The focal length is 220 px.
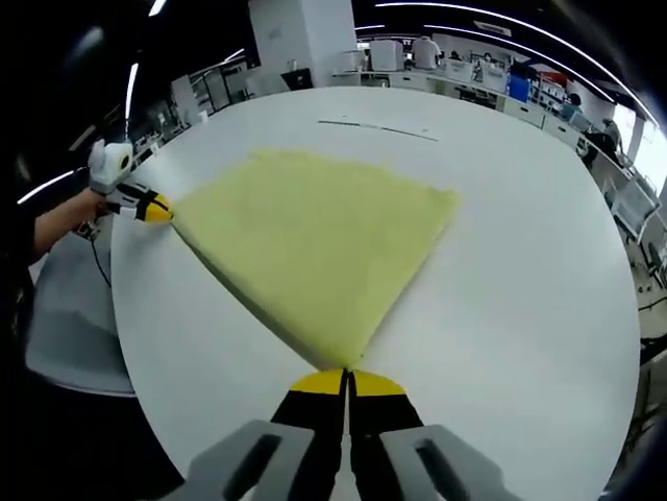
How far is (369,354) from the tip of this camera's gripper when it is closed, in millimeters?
9

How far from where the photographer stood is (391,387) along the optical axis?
0.292ft

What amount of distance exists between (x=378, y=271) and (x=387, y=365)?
0.220ft

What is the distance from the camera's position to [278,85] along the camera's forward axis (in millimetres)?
1512

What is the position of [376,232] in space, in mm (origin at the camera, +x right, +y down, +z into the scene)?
(27, -30, 185)

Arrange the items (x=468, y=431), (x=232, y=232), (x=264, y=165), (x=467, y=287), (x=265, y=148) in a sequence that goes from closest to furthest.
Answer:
(x=468, y=431) → (x=467, y=287) → (x=232, y=232) → (x=264, y=165) → (x=265, y=148)

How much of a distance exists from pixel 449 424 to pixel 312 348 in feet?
0.34

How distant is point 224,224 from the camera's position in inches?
9.35

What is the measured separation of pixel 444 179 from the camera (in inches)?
9.65

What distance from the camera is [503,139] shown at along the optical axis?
1.124 ft

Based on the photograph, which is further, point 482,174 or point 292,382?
point 482,174

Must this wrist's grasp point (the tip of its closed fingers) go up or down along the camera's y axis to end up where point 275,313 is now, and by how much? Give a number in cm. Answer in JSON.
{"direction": "up", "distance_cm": 2.1}

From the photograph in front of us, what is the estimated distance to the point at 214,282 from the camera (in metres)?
0.19

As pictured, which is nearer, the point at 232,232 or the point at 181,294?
the point at 181,294

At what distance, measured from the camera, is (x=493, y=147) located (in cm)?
30.9

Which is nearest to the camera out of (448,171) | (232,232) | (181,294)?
(181,294)

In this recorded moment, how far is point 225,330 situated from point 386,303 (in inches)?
5.09

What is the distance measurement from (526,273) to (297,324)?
0.20 metres

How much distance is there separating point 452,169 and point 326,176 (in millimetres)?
175

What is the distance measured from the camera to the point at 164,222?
280 millimetres

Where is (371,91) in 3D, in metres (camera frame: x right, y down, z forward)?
(0.110, -0.720, 0.681)

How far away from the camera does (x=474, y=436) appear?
0.296 ft

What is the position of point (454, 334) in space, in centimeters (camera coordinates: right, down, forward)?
(7.7, 4.7, 13.6)

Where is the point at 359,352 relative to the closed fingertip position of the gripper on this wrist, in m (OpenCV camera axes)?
(-0.002, -0.002, 0.004)

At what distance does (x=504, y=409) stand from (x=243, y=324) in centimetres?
20.6

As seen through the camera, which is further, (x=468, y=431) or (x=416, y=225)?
(x=416, y=225)

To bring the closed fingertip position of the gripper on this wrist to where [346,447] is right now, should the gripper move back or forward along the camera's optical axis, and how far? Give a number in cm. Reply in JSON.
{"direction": "back", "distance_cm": 3.3}
